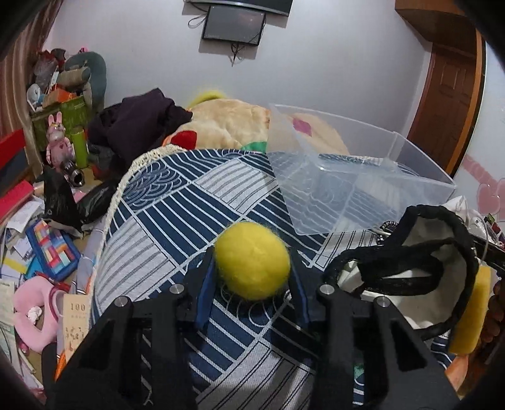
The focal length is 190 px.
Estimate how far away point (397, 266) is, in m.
0.082
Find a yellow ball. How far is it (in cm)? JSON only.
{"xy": [251, 256], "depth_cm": 9.4}
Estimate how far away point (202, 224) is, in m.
0.164
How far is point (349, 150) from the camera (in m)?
0.296
